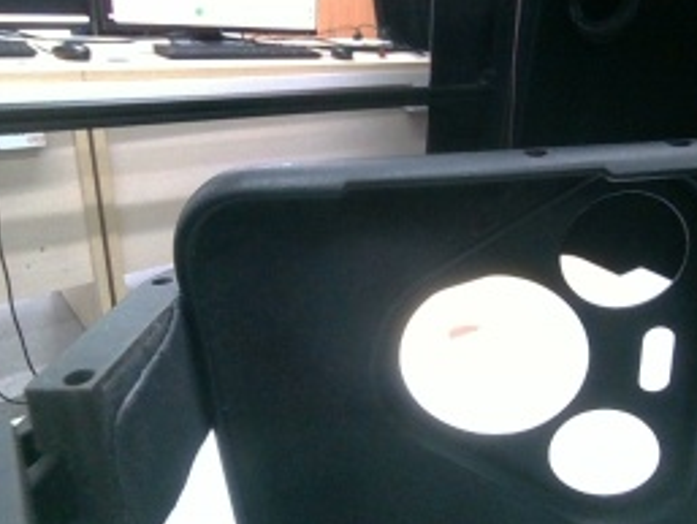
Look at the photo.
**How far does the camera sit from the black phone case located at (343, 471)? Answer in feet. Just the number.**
0.3

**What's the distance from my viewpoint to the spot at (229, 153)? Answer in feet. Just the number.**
5.2

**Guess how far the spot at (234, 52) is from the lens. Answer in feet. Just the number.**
5.3

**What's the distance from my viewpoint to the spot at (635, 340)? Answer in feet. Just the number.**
0.3

